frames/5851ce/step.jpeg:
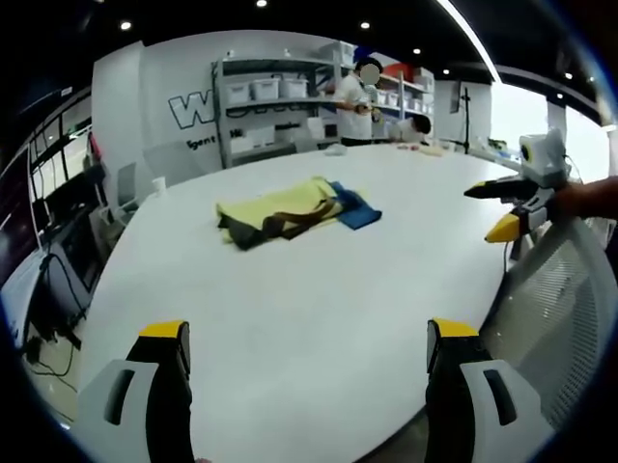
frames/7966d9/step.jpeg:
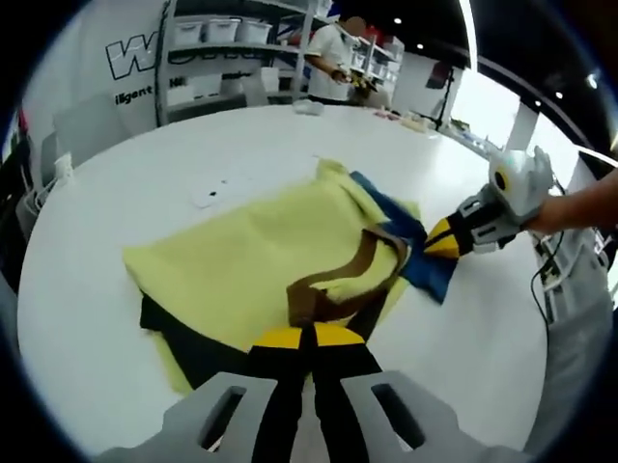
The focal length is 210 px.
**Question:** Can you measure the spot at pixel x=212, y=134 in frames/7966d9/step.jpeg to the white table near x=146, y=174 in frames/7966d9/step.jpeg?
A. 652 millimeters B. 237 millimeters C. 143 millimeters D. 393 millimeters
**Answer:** B. 237 millimeters

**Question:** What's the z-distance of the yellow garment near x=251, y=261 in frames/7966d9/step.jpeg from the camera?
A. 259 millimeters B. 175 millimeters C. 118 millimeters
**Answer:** B. 175 millimeters

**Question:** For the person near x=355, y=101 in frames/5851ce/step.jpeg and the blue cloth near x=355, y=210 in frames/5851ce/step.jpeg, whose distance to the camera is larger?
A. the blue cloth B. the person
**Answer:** B. the person

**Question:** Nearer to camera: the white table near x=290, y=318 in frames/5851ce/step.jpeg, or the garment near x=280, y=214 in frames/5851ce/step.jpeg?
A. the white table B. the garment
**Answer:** A. the white table

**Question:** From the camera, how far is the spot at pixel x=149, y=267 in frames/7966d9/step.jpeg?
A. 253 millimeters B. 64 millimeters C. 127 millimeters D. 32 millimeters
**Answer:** C. 127 millimeters

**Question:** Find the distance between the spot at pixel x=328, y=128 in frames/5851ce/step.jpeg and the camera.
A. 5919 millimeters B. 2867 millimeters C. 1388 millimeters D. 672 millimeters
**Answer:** B. 2867 millimeters

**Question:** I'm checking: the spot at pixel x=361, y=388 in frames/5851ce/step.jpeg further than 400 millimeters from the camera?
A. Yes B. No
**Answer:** B. No

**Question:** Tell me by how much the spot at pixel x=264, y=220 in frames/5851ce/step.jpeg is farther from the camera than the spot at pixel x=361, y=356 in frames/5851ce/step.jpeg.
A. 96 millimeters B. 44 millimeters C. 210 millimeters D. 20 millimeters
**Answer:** C. 210 millimeters

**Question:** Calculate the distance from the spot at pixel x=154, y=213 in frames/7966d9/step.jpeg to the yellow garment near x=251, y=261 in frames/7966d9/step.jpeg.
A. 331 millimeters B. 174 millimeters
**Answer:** B. 174 millimeters

